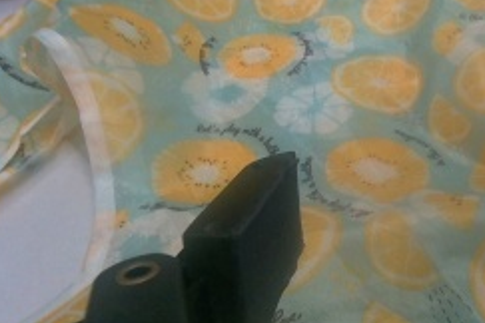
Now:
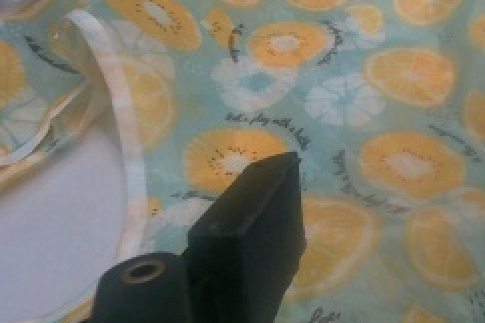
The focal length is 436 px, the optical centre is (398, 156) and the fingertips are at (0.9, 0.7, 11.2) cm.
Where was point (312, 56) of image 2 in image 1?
[282, 67]
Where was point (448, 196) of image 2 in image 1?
[409, 198]
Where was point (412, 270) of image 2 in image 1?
[372, 270]
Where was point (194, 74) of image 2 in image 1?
[164, 88]
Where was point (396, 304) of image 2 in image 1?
[356, 303]
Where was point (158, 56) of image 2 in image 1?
[127, 72]
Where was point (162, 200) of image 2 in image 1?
[131, 212]
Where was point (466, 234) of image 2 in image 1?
[424, 234]
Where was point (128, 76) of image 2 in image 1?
[96, 92]
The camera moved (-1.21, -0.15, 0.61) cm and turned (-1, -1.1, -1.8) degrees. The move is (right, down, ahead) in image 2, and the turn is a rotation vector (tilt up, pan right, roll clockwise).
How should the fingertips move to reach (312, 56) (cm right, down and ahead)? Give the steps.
In image 1: (282, 67)
Lens distortion: small
Corrected for the turn = (282, 67) rotated by (1, 1.1, 1.8) degrees = (293, 56)
Shift in x = 293 - 312 = -19 px
Pixels from centre = 293 - 398 = -105 px
Depth = (focal length × move right - pixels from centre × move ahead) / shift = (436 × (-1.21) - (-105) × 0.61) / (-19) = (-527.56 - (-64.05)) / (-19) = -463.51 / (-19) = 24.4 cm
Right of the camera = (x - centre x) × depth / focal length = (312 - 398) × 24.4 / 436 = -4.8 cm
Down from the camera = (y - centre y) × depth / focal length = (56 - 156) × 24.4 / 436 = -5.6 cm
Offset = (right, down, depth) - fingertips = (-4.8, -5.6, 24.4) - (0.9, 0.7, 11.2) = (-5.7, -6.3, 13.2) cm
Would closing now pinch that exact spot? no
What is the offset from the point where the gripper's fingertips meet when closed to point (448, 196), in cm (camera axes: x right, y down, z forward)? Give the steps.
In image 1: (409, 198)
Lens distortion: small
Corrected for the turn = (409, 198) rotated by (1, 1.1, 1.8) degrees = (416, 191)
Shift in x = 416 - 448 = -32 px
Pixels from centre = 416 - 398 = 18 px
Depth = (focal length × move right - pixels from centre × move ahead) / shift = (436 × (-1.21) - 18 × 0.61) / (-32) = (-527.56 - 10.98) / (-32) = -538.54 / (-32) = 16.8 cm
Right of the camera = (x - centre x) × depth / focal length = (448 - 398) × 16.8 / 436 = 1.9 cm
Down from the camera = (y - centre y) × depth / focal length = (196 - 156) × 16.8 / 436 = 1.5 cm
Offset = (right, down, depth) - fingertips = (1.9, 1.5, 16.8) - (0.9, 0.7, 11.2) = (1.0, 0.8, 5.6) cm
Would closing now pinch that exact spot? no
